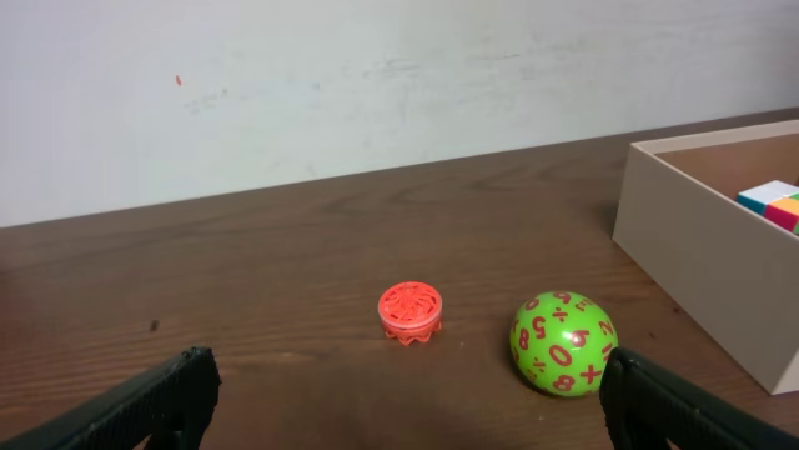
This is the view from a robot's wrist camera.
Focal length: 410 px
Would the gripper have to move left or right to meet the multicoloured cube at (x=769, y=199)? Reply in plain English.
To line up with the multicoloured cube at (x=769, y=199), the gripper must shift right.
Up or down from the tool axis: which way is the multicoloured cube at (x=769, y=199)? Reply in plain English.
To aim directly at the multicoloured cube at (x=769, y=199), the end effector must shift, in its own frame, down.
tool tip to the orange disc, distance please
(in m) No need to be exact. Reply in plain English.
Measured at the fingertips, my distance to the orange disc is 0.23 m.
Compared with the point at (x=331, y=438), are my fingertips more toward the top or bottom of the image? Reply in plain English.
The fingertips are closer to the top edge than the point at (x=331, y=438).
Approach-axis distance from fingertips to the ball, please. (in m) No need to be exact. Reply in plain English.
Measured along the approach axis, the fingertips are short of the ball by 0.11 m.
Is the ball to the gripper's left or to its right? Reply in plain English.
Aligning the TCP with the ball requires a shift to the right.
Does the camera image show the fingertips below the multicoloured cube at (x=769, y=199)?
Yes.
